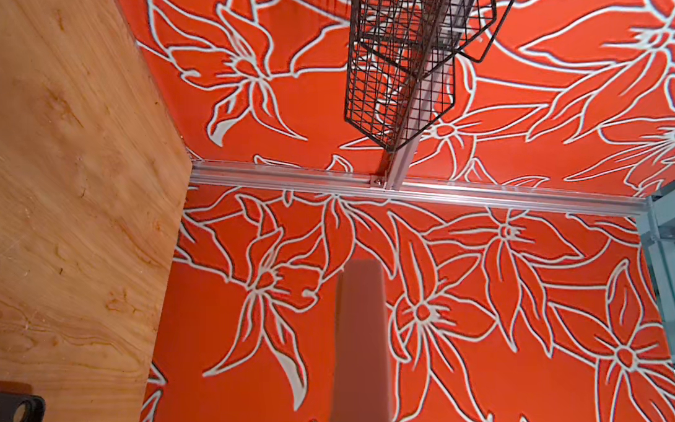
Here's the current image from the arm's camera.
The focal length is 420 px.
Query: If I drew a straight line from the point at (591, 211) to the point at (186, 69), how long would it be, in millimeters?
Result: 830 millimeters
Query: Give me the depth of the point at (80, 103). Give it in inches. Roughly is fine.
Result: 17 inches
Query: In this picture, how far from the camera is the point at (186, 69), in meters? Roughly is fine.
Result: 0.61 meters
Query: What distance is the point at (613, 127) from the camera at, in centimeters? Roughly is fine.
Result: 67 centimeters
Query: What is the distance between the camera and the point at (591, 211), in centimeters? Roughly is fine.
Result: 88 centimeters
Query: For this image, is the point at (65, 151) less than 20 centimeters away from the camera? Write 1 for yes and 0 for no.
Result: 0
